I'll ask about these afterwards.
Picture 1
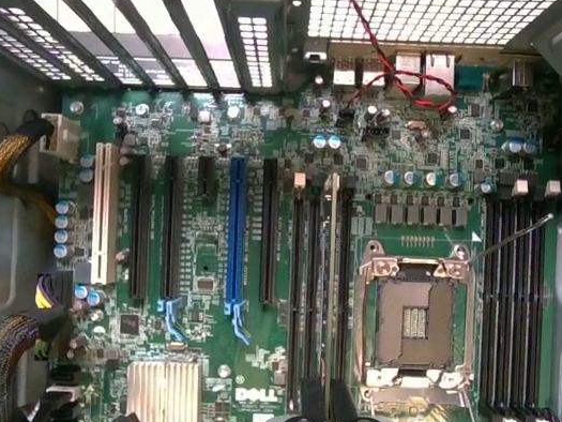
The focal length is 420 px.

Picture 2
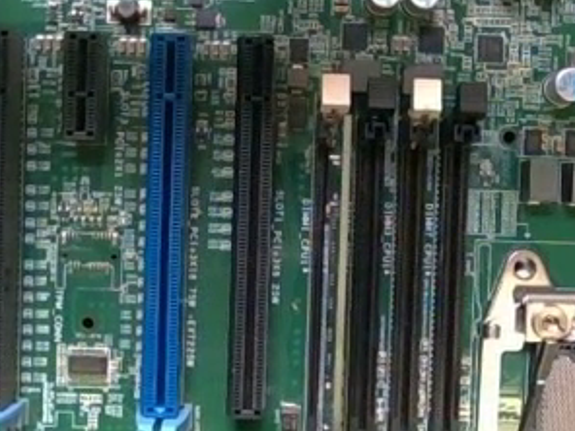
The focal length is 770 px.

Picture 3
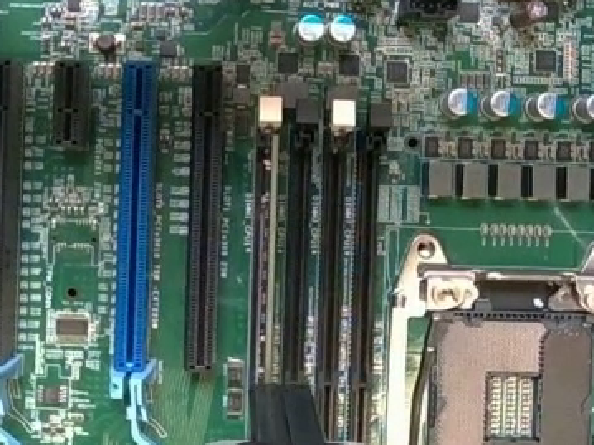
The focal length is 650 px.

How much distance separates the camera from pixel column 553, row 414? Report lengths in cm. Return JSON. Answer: {"result_cm": 21.3}
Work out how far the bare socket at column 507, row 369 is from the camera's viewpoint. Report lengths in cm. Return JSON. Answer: {"result_cm": 21.1}
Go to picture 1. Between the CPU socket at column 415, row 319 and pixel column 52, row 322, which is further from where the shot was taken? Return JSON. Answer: {"result": "CPU socket at column 415, row 319"}
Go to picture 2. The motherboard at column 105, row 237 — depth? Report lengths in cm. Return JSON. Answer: {"result_cm": 18.8}
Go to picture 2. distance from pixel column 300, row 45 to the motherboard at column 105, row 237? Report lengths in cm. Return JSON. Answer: {"result_cm": 6.7}
